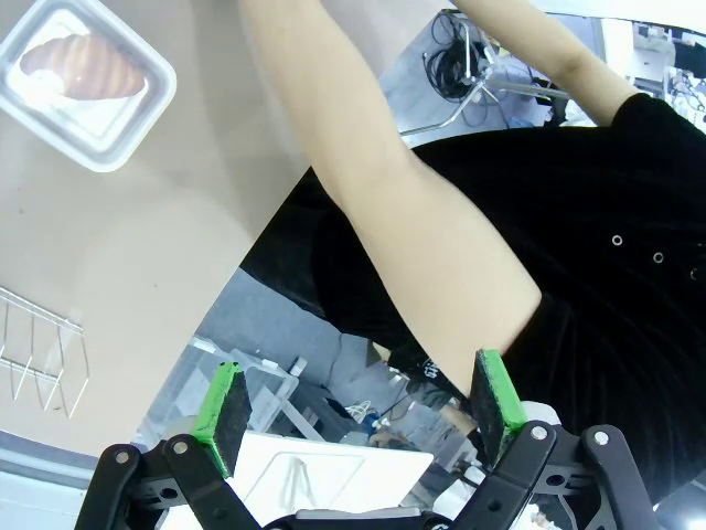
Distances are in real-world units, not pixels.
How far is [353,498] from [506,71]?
7.966 ft

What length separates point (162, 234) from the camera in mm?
470

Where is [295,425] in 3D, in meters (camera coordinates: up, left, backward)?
(-0.790, 0.306, -1.976)

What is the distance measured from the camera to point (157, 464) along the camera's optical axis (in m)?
0.084

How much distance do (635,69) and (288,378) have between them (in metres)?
2.467

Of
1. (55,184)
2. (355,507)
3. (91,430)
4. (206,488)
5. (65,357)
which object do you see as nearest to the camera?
(206,488)

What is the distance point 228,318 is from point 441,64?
64.61 inches

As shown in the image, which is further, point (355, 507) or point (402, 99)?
point (402, 99)

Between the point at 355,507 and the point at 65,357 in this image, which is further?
the point at 355,507

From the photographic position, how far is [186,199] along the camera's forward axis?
0.476 metres

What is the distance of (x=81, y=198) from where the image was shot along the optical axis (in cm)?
37.9

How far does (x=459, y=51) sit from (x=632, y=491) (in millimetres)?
2234

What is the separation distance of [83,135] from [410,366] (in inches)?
91.80

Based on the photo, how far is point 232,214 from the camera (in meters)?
0.531

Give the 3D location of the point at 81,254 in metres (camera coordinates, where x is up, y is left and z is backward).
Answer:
(0.023, 0.325, -0.401)

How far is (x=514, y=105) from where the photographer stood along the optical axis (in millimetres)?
2469

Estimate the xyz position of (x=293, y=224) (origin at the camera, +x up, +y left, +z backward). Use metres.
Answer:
(0.079, 0.097, -0.644)

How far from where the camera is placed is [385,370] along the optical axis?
109.14 inches

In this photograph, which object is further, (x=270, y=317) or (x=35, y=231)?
(x=270, y=317)

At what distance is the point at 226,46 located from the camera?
0.425 meters

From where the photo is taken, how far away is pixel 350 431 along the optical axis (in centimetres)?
206.1

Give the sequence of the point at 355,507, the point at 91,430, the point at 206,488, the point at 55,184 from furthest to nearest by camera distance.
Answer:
the point at 355,507 > the point at 91,430 > the point at 55,184 > the point at 206,488

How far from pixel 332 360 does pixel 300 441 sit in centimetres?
146.3
